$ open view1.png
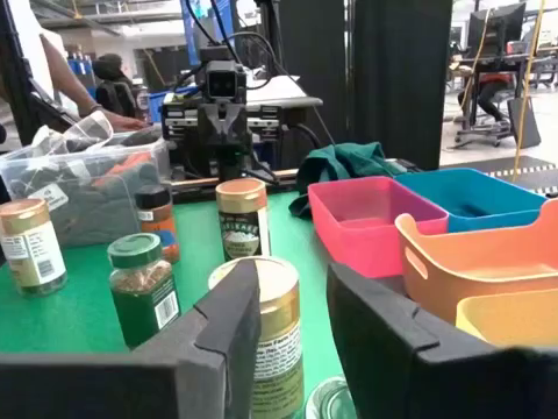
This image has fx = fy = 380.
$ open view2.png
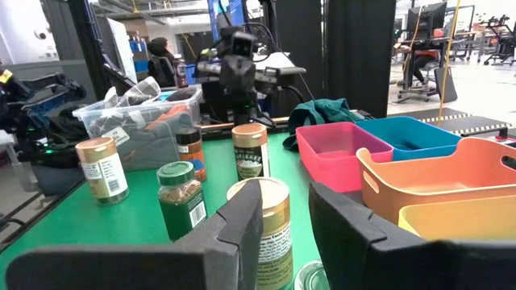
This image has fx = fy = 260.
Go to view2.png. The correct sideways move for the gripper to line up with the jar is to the left.
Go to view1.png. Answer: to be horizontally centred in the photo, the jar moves right.
